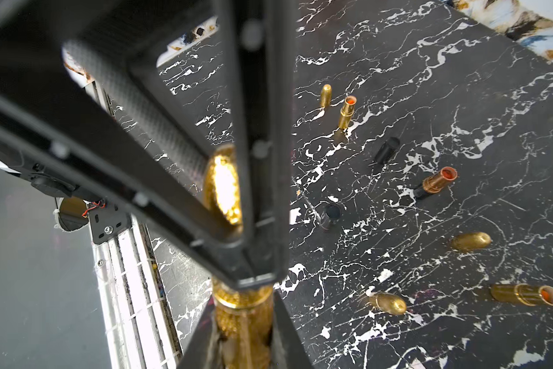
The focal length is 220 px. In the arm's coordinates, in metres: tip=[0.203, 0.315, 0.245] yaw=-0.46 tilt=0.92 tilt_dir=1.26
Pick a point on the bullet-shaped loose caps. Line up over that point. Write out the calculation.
Bullet-shaped loose caps: pixel (470, 241)
Going straight down, the gripper lands at: (281, 292)
Offset right in the picture ~ 0.229 m
Offset up in the picture ~ 0.053 m
Picture right, in the arm's axes = (cos(yaw), sin(yaw)) = (cos(-0.46), sin(-0.46)) = (0.896, -0.444)
Picture up, in the arm's axes = (-sin(yaw), cos(yaw)) = (0.444, 0.896)
Move = offset right * picture right + offset up * picture up = 0.229 * (0.896, -0.444) + 0.053 * (0.444, 0.896) = (0.229, -0.054) m
Target = tip + move = (0.203, 0.315) + (0.229, -0.054) = (0.432, 0.261) m
Distance to move = sqrt(0.229**2 + (-0.054)**2) = 0.235 m
Lined up before moving (within 0.02 m)? 0.235 >= 0.02, so no
